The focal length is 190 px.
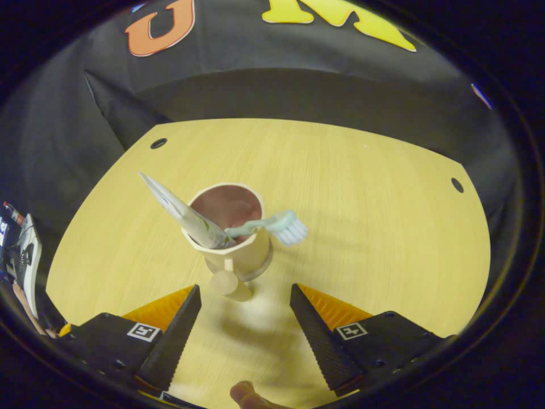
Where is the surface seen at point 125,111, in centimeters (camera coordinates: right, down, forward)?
(-54.1, -42.3, 42.8)

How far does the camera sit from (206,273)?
21.6 cm

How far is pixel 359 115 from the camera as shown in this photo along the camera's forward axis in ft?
1.181

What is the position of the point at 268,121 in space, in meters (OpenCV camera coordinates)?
(-0.004, -0.261, 0.456)

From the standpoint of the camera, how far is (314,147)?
37.6 centimetres

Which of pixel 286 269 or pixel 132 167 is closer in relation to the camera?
pixel 286 269

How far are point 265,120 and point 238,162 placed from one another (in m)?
0.212

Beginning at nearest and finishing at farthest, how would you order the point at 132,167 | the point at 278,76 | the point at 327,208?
the point at 327,208
the point at 278,76
the point at 132,167

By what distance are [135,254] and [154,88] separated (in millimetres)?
536

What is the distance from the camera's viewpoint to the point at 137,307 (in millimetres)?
172

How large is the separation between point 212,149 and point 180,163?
8.2 centimetres

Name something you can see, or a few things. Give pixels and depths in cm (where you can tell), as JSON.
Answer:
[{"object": "toothpaste", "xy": [183, 213]}, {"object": "toothbrush", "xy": [273, 225]}, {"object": "cup", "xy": [234, 250], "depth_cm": 13.4}]

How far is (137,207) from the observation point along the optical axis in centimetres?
28.8

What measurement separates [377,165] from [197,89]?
1.631 feet

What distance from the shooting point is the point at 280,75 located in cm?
31.4

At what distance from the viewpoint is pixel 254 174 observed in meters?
0.326

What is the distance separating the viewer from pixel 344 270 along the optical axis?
0.216 metres

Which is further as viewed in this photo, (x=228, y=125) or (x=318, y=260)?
(x=228, y=125)
